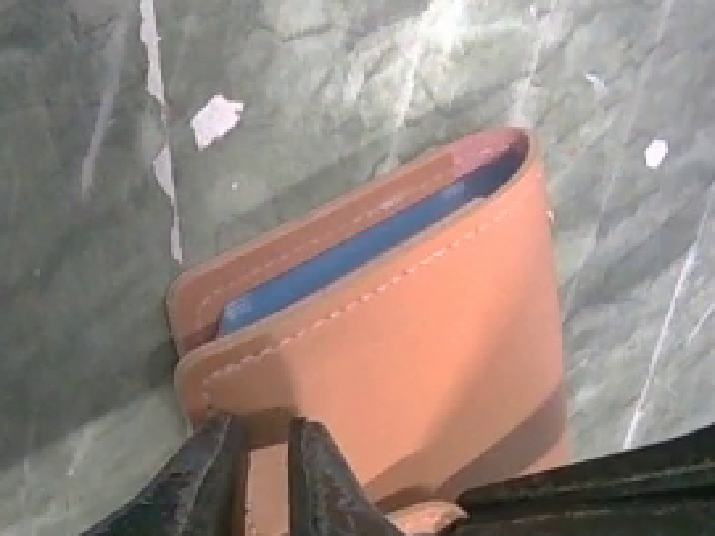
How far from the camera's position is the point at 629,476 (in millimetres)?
159

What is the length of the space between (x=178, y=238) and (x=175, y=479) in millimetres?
43

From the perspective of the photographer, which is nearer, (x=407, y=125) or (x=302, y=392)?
(x=302, y=392)

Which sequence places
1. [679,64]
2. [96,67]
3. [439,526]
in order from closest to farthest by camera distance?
[439,526] → [96,67] → [679,64]

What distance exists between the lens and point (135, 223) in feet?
0.487

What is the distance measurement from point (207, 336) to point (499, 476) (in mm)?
70

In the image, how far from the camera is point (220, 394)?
0.489ft

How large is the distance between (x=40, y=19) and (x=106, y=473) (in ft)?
0.190

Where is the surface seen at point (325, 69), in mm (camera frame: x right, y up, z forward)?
(-5, 30, 162)

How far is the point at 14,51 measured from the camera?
0.129m

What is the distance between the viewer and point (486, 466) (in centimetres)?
19.2

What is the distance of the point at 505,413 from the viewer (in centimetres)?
18.9

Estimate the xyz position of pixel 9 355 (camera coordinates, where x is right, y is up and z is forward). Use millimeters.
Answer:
(-49, -12, 142)

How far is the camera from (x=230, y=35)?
149mm

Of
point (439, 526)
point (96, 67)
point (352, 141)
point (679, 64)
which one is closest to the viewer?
point (439, 526)

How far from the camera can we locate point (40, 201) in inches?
5.43

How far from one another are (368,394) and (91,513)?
0.216 ft

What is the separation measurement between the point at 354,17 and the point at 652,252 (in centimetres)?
10.7

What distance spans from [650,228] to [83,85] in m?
0.141

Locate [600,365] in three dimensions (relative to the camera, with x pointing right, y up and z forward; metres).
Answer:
(0.055, -0.023, 0.239)

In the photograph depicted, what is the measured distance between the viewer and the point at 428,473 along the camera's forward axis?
11.7cm

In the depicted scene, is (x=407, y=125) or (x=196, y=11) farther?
(x=407, y=125)

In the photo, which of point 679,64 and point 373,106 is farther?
point 679,64
